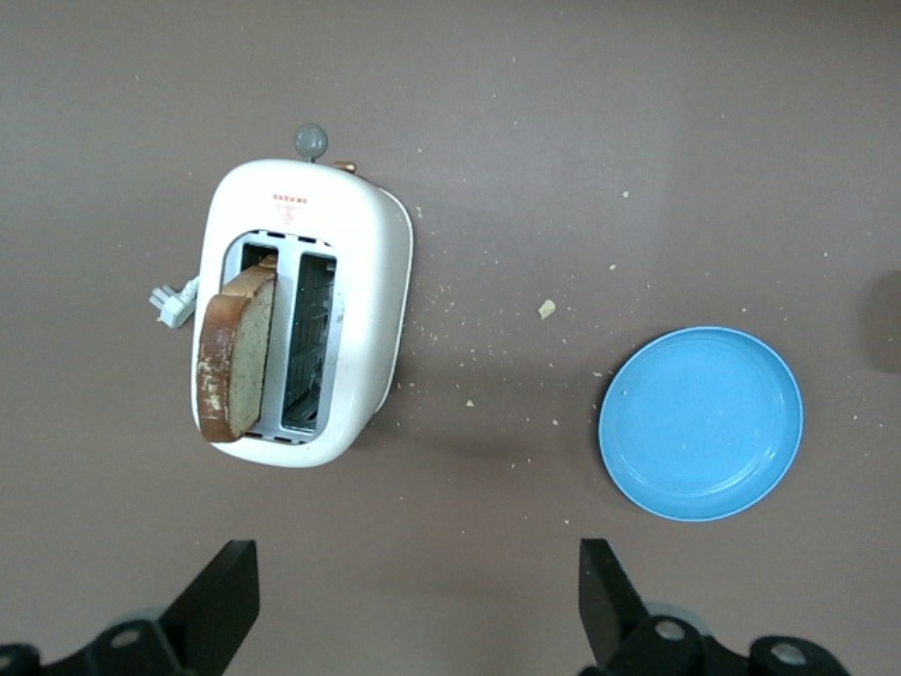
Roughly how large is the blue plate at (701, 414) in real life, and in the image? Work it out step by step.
Actual span ≈ 19.5 cm
Opposite edges: (600, 423), (801, 423)
Span in the image = 801 − 600 = 201 px
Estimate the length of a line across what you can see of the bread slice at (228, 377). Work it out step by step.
Actual span ≈ 10.9 cm
Opposite edges: (221, 441), (242, 272)
Span in the image = √((242 − 221)² + (441 − 272)²) = 170 px
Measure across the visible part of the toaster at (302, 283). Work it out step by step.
Actual span ≈ 23.7 cm
Opposite edges: (277, 465), (324, 136)
Span in the image = √((324 − 277)² + (465 − 136)²) = 332 px
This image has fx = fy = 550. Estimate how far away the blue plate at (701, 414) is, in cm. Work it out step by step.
Depth = focal length × actual span / span in the image = 550 × 19.5 / 201 = 53.4 cm
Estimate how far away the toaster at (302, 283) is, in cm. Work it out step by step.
Depth = focal length × actual span / span in the image = 550 × 23.7 / 332 = 39.3 cm
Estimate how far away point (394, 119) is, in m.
0.509
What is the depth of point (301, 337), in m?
0.420
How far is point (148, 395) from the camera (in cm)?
56.1
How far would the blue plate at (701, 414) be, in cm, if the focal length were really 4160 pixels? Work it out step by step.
Depth = focal length × actual span / span in the image = 4160 × 19.5 / 201 = 403.6 cm
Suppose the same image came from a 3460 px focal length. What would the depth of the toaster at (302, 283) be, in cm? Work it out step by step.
Depth = focal length × actual span / span in the image = 3460 × 23.7 / 332 = 247.0 cm
